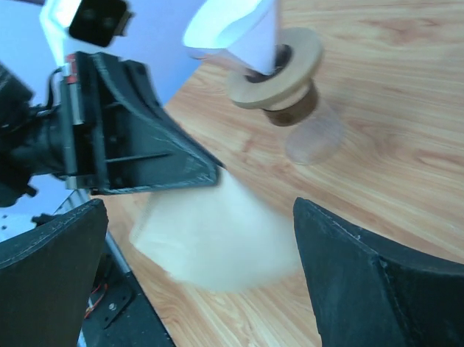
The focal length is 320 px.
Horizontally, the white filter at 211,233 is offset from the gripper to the right.
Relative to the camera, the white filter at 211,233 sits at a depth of 0.198 meters.
